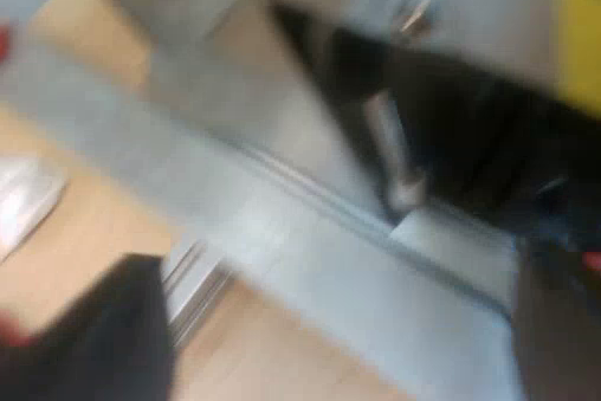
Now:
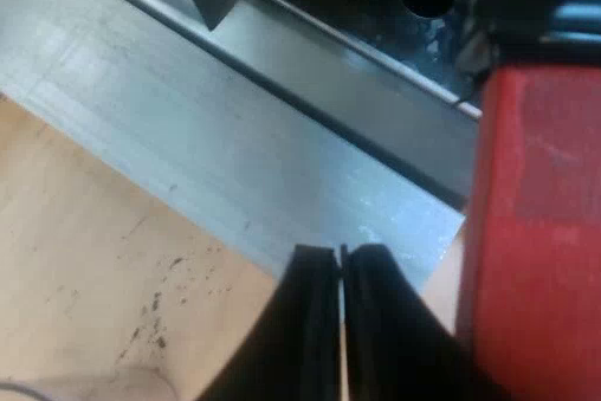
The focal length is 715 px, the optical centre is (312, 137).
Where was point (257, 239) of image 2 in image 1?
[433, 396]
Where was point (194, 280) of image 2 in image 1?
out of view
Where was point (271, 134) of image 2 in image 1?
[442, 310]
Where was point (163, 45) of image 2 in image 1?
[359, 241]
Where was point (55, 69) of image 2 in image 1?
[281, 258]
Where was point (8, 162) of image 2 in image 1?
[238, 333]
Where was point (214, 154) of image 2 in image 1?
[398, 325]
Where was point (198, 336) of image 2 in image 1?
out of view
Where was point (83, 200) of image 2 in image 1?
[292, 365]
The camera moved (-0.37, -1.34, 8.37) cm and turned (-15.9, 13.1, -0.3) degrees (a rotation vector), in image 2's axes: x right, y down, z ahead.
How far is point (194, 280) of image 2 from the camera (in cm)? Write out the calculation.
Same point in image 1: out of view, so can't triangulate
Depth by eye ≈ 28.5 cm
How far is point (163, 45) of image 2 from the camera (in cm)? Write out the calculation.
Same point in image 1: (359, 241)
Lens distortion: small
Without the rotation = (359, 241) rotated by (15.9, -13.1, 0.3) degrees = (193, 40)
Parallax in x = 193 − 163 = 30 px
Pixels from centre = 193 − 312 = -119 px
Depth = (focal length × move right − pixels from centre × move ahead) / parallax = (715 × (-0.37) − (-119) × 8.37) / 30 = (-264.55 − (-996.03)) / 30 = 731.48 / 30 = 24.4 cm
